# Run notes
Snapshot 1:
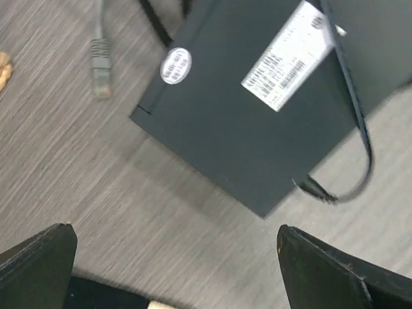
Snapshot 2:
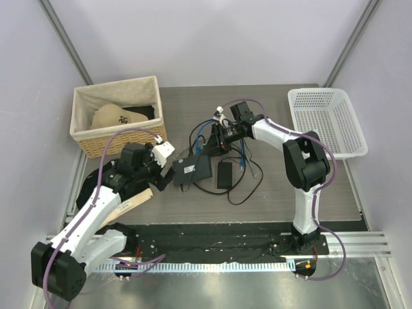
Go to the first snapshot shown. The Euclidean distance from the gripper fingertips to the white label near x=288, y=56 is ninety-nine millimetres.
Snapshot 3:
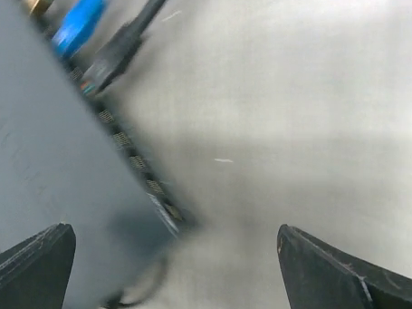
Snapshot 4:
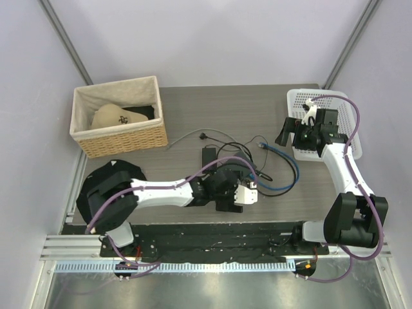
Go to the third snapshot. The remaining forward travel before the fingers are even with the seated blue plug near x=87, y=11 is one hundred millimetres.
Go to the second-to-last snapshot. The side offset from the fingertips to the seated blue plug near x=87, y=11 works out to forty-three millimetres left.
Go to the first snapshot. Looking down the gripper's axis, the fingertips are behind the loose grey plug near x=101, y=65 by one hundred sixty-six millimetres.
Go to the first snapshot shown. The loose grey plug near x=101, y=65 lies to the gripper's left.
